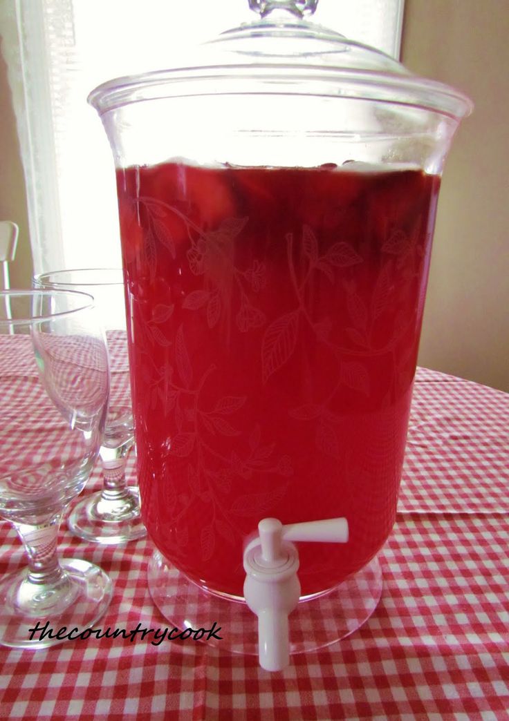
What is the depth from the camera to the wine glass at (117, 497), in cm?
64.5
